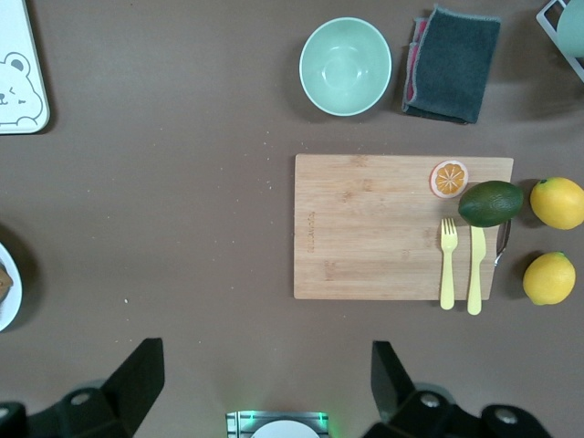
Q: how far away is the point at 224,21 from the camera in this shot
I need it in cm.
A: 49.2 cm
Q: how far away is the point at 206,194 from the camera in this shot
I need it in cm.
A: 55.8 cm
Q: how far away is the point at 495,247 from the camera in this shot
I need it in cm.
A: 56.3 cm
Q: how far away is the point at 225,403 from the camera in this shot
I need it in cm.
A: 66.6 cm
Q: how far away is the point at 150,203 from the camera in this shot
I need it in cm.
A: 56.3 cm
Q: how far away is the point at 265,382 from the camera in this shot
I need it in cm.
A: 65.2 cm
